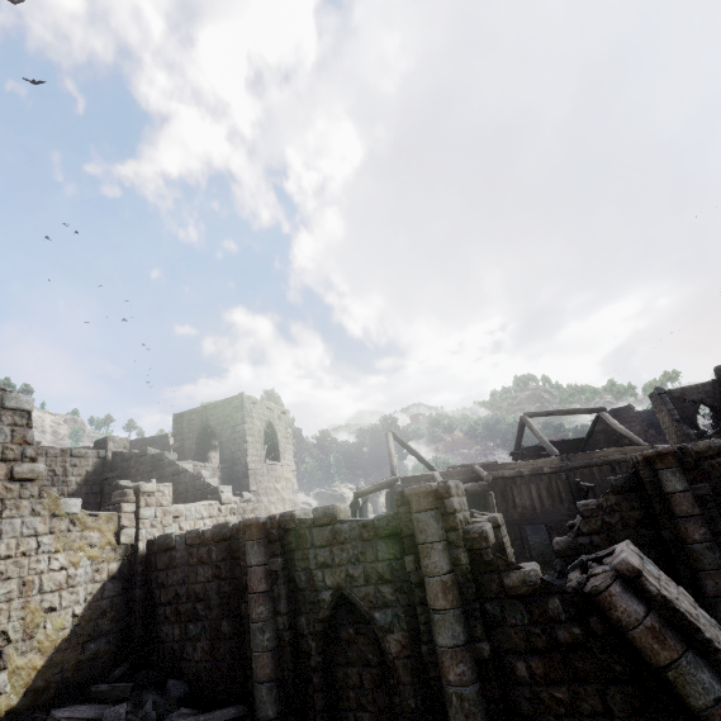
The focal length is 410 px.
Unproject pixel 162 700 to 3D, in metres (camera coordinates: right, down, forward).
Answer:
(-5.00, 8.60, 9.79)

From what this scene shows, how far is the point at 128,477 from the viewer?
815 inches

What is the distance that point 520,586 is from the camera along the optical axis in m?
7.94

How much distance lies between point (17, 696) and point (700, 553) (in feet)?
54.9

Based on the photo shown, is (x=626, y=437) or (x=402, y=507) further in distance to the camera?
(x=626, y=437)

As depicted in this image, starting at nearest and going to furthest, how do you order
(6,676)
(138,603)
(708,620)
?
(708,620)
(6,676)
(138,603)

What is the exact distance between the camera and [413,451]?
2881 cm

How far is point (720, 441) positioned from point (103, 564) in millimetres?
17605

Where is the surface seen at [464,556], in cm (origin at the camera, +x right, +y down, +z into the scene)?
(211, 406, 831)

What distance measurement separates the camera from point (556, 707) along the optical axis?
285 inches

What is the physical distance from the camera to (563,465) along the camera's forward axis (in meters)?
22.4

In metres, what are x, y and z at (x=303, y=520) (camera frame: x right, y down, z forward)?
(-1.50, 4.17, 10.33)

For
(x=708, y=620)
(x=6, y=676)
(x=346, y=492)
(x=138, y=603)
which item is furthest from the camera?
(x=346, y=492)

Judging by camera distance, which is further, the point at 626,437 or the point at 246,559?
the point at 626,437

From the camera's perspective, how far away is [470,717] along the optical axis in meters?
7.25

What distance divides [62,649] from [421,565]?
9521mm

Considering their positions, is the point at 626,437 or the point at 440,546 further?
the point at 626,437

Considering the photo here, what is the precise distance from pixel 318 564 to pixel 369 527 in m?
1.66

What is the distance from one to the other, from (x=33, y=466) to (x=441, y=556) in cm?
1083

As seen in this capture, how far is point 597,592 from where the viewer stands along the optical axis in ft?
23.4

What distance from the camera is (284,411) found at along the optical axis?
99.3 ft

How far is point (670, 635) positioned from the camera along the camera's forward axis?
662cm

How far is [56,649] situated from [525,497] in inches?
813
